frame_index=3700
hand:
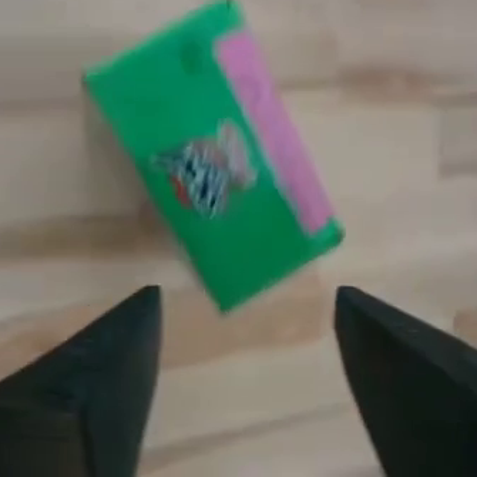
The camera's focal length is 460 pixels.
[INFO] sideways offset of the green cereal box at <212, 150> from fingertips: 0.01 m to the left
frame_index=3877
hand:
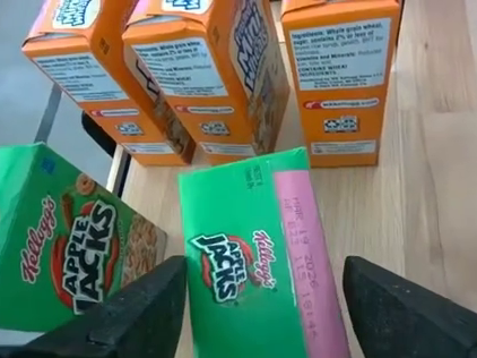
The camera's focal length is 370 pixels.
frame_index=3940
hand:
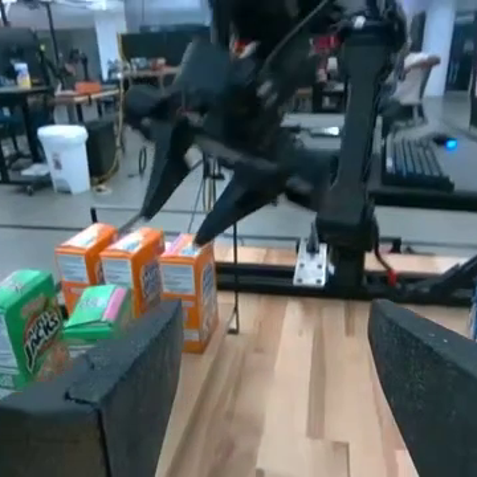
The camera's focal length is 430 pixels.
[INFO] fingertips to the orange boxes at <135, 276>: 0.39 m
